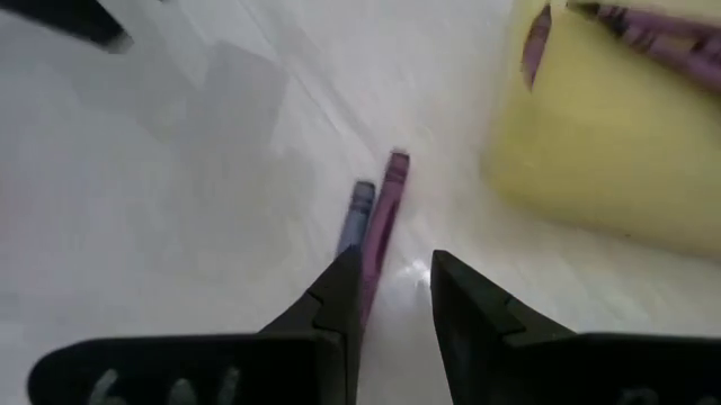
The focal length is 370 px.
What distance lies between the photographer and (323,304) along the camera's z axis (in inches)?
2.67

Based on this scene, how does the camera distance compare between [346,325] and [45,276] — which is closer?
[346,325]

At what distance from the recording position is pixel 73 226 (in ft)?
0.610

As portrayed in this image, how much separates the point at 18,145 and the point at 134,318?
4.93 inches

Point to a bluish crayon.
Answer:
[356,215]

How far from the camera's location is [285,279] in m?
0.165

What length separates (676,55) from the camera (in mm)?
160

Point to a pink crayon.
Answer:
(381,231)

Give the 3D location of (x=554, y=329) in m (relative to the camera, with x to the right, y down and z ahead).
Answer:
(0.033, 0.021, 0.062)

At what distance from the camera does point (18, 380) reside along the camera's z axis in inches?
6.37

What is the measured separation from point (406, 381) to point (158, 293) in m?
0.120

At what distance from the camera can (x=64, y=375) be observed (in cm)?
3.5

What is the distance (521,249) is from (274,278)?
0.367 feet

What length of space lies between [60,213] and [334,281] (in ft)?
0.619

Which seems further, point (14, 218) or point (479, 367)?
point (14, 218)

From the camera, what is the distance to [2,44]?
0.218 meters

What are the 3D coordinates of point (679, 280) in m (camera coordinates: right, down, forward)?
(0.135, 0.033, 0.154)

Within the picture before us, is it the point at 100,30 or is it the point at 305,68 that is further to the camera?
the point at 305,68

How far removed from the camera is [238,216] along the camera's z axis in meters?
0.177
